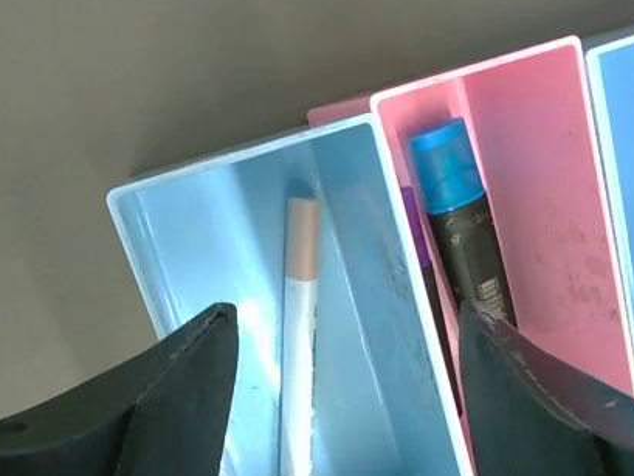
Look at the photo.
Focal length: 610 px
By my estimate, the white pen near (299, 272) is 0.23 m from the camera.
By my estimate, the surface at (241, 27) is 0.22 m from the camera.
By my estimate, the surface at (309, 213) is 0.23 m from the camera.
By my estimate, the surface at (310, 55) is 0.23 m from the camera.
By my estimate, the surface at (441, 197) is 0.24 m from the camera.
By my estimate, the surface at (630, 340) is 0.21 m from the camera.
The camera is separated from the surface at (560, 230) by 0.22 m.
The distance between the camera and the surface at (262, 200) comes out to 0.23 m.
